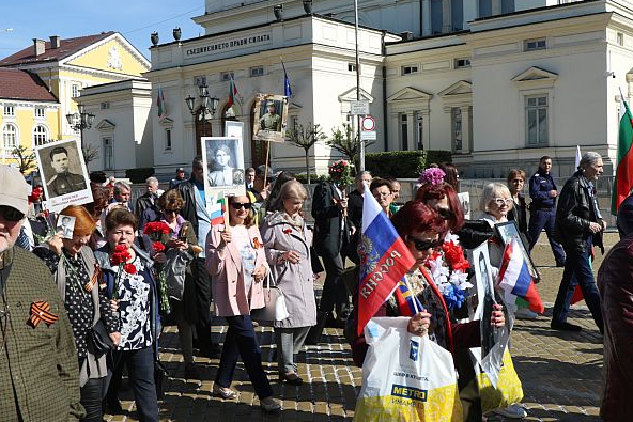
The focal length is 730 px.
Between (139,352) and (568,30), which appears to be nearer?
(139,352)

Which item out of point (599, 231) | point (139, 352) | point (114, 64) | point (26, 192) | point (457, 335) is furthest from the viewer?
point (114, 64)

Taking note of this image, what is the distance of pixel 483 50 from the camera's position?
113 feet

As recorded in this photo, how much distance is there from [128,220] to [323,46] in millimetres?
32834

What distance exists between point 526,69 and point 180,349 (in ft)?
91.3

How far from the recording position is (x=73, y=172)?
5.44m

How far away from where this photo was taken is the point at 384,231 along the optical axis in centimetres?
339

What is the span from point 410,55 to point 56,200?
116ft

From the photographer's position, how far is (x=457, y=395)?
130 inches

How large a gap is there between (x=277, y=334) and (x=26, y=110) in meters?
63.4

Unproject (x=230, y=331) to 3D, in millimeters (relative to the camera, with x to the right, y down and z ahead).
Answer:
(-770, 1084, 6558)

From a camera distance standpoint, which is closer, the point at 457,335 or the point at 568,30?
the point at 457,335

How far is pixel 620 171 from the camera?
892 centimetres

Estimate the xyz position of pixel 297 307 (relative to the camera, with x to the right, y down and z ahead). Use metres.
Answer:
(-0.18, 0.93, 7.02)

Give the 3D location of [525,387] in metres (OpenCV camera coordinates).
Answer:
(1.96, 1.66, 6.80)

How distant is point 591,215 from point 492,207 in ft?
6.68

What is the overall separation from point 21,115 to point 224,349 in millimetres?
63091

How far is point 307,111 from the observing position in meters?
37.4

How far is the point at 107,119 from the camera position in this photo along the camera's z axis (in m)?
50.6

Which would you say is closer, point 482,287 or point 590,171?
point 482,287

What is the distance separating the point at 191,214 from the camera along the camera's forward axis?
9.49 m

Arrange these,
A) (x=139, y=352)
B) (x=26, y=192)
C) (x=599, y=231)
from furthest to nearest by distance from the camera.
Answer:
(x=599, y=231) > (x=139, y=352) > (x=26, y=192)

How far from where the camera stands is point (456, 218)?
4.05 meters
